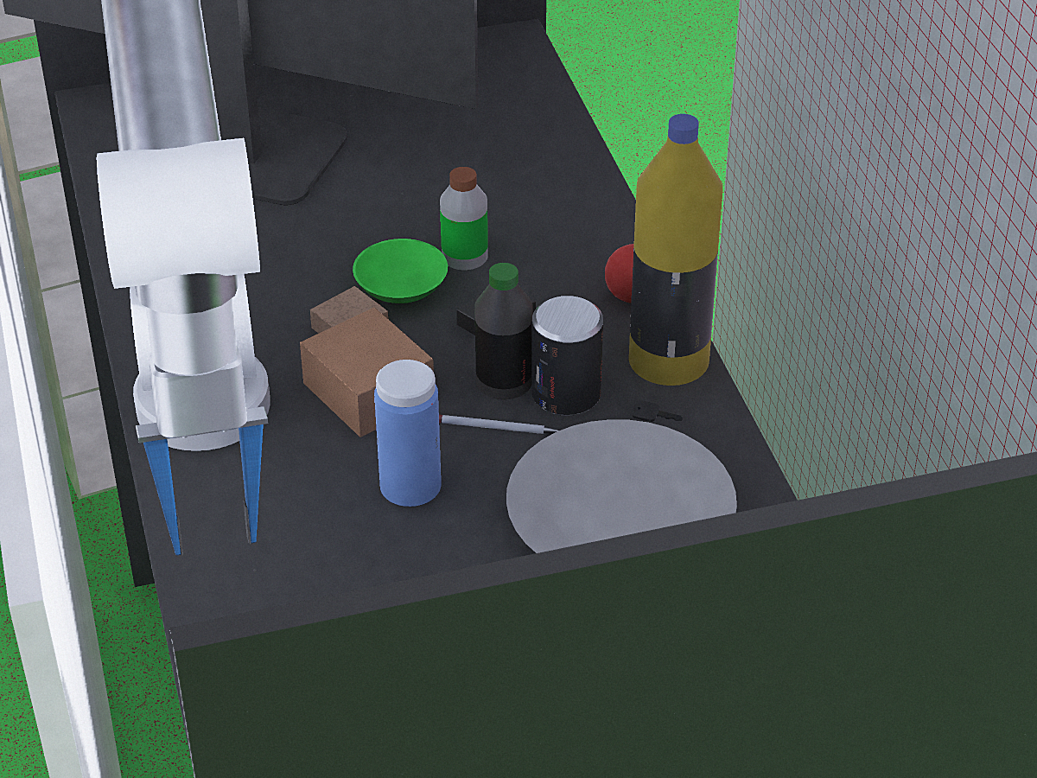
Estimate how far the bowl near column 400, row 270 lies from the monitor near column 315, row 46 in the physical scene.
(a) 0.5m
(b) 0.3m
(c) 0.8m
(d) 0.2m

(b)

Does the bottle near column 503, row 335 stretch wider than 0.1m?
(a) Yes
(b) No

(b)

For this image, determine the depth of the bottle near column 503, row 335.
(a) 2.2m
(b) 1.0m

(a)

